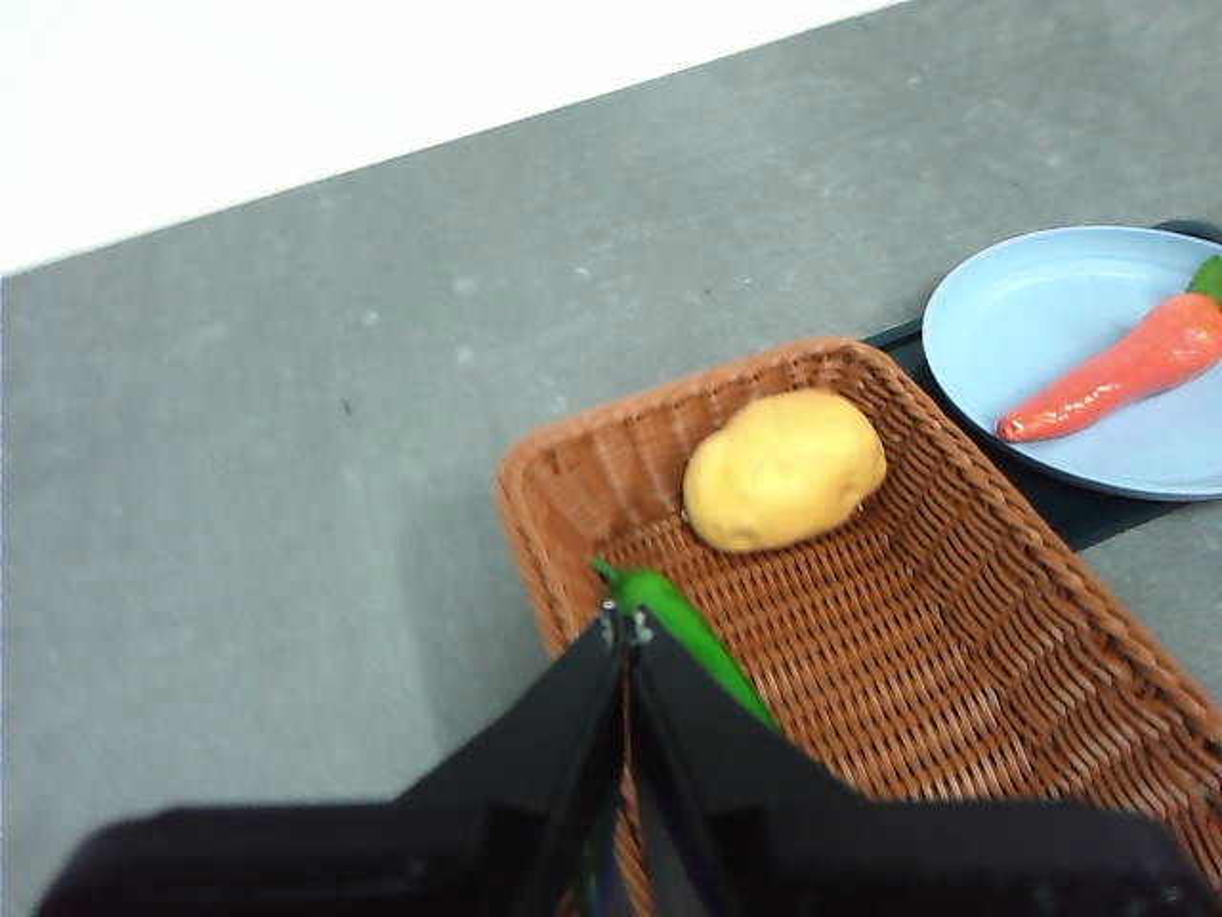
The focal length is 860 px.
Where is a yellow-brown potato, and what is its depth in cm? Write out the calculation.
Location: (795, 459)
Edge pixels: (687, 503), (877, 434)
Apparent size = sqrt((877 - 687)^2 + (503 - 434)^2) = 202 px
True size ≈ 8.8 cm
Distance = focal length * true size / apparent size = 860 * 8.8 / 202 = 37.5 cm
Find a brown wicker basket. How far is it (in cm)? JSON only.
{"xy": [936, 648], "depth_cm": 36.3}
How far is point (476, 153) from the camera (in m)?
0.713
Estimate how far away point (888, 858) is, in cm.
5.2
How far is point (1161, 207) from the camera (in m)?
0.562
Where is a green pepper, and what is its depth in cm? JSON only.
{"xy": [638, 587], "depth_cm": 36.3}
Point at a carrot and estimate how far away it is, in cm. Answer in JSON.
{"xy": [1173, 344], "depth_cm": 43.7}
